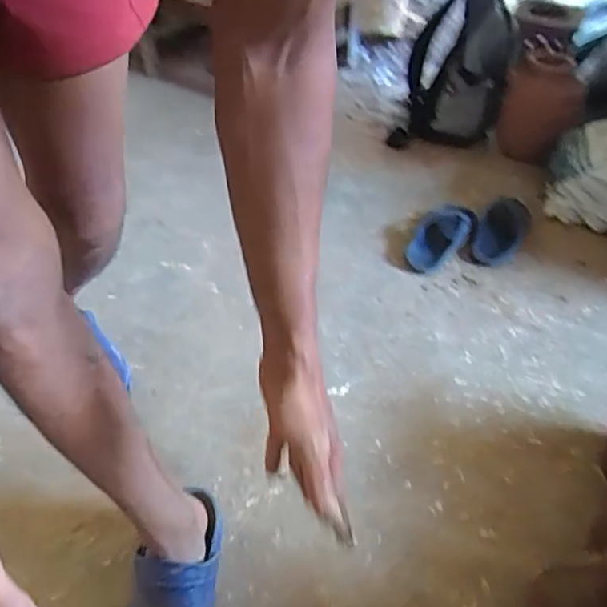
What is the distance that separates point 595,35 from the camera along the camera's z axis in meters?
1.802

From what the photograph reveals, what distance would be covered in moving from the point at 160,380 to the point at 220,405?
4.34 inches

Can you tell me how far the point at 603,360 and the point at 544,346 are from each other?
0.106 m

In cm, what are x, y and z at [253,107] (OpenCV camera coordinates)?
(-3.4, -13.5, 41.0)

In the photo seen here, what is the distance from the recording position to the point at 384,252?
4.189 feet

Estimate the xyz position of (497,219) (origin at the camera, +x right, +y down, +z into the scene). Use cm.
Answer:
(46.1, -19.9, 141.6)

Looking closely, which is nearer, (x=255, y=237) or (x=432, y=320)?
(x=255, y=237)

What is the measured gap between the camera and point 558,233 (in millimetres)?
1312

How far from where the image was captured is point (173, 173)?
4.401ft

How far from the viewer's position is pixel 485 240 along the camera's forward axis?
1.309 meters

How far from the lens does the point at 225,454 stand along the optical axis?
2.931 ft

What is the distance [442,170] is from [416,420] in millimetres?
809

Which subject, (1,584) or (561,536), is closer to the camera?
(1,584)

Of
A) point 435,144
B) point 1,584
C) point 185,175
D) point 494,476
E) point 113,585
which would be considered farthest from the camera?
point 435,144

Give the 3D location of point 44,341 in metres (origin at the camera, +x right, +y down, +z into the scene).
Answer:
(-0.230, 0.033, 0.540)

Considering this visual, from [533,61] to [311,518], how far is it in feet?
4.831

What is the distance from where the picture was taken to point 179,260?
3.931ft

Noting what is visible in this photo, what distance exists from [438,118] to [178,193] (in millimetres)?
757

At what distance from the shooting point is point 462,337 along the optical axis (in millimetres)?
1101

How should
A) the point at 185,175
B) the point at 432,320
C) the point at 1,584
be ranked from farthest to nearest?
the point at 185,175
the point at 432,320
the point at 1,584

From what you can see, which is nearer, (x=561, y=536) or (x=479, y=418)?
(x=561, y=536)

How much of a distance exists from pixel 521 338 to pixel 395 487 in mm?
391

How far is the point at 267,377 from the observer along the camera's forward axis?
50.3 cm
